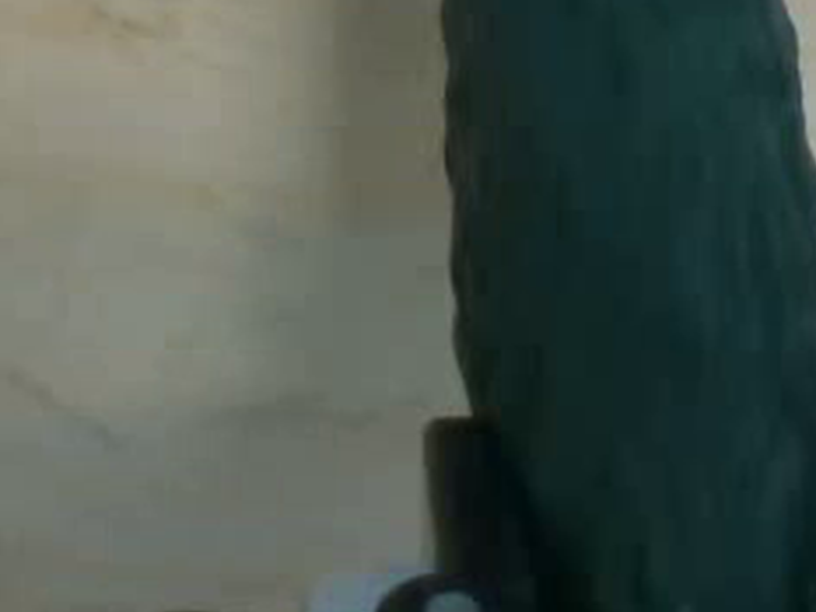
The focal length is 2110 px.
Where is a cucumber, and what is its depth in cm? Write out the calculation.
Pixel: (656, 347)
Edge pixels: (454, 183), (803, 130)
Span in the image = √((803 − 454)² + (183 − 130)²) = 353 px
True span ≈ 3.0 cm
Distance = focal length × true span ÷ span in the image = 2110 × 3.0 ÷ 353 = 17.9 cm
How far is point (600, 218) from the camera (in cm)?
17.6
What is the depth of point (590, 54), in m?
0.181
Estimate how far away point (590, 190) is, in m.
0.177
